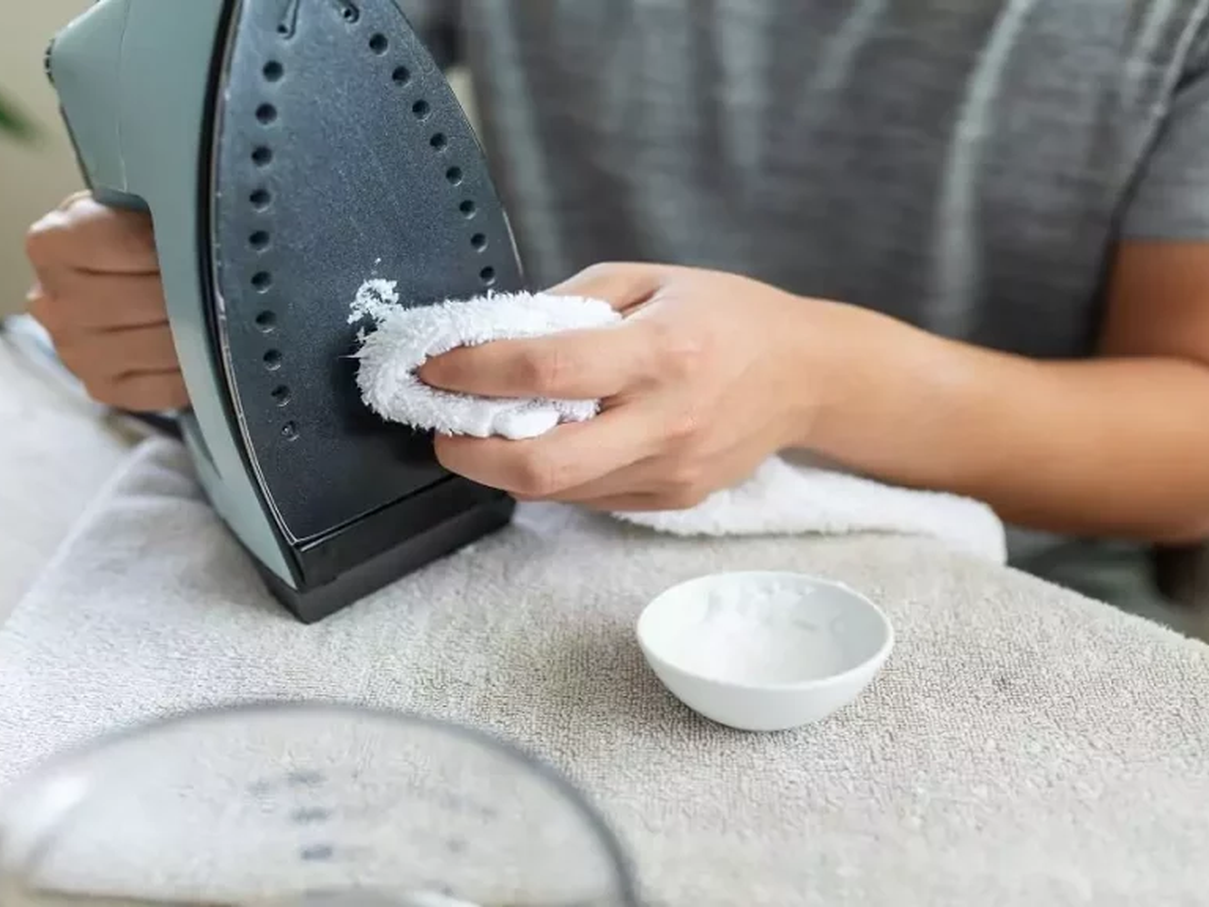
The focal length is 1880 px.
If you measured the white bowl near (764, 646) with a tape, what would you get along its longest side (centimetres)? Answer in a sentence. At its longest, the white bowl near (764, 646) measures roughly 9.2 centimeters.
